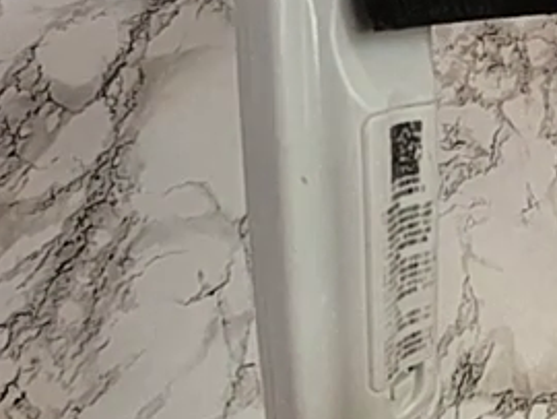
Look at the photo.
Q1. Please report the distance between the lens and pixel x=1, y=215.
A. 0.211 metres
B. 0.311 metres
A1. B

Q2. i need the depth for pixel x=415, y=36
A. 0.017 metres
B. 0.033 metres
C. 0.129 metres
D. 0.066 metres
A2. C

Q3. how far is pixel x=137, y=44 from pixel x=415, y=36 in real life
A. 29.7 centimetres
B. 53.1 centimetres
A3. A

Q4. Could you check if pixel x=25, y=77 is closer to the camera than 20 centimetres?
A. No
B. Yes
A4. A

